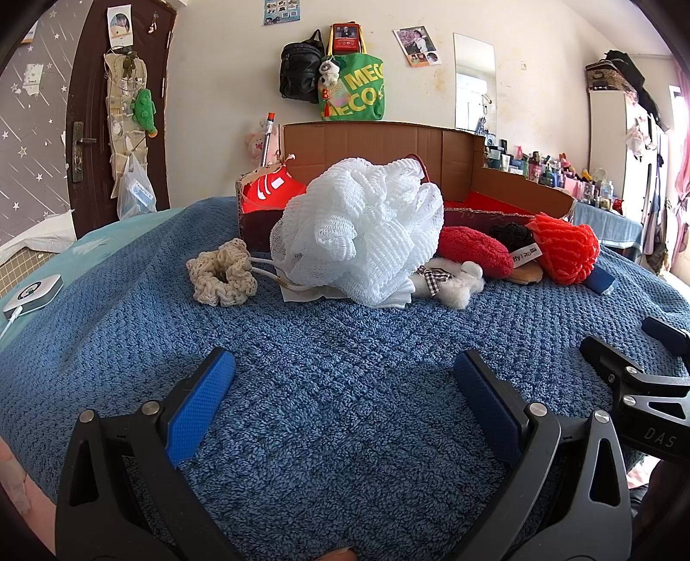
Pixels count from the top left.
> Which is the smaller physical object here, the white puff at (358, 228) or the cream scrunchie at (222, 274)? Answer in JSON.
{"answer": "cream scrunchie"}
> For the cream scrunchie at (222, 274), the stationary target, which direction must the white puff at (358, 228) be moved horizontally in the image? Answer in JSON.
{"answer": "left"}
